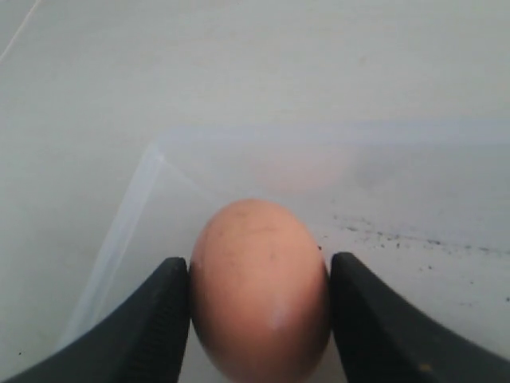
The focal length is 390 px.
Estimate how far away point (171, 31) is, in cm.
27.4
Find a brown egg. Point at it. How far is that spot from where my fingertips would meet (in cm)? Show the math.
Where the fingertips would meet: at (258, 287), depth ≈ 12.0 cm
Brown egg: at (260, 303), depth ≈ 9.5 cm
Forward = object depth - fingertip depth = 9.5 - 12.0 = -2.5 cm
Right of the fingertips ≈ 0.0 cm
Down from the fingertips ≈ -0.3 cm
Distance = √(forward² + right² + down²) = √((-2.5)² + 0.0² + (-0.3)²) = 2.5 cm
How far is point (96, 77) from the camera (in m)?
0.304
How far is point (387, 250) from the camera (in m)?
0.130
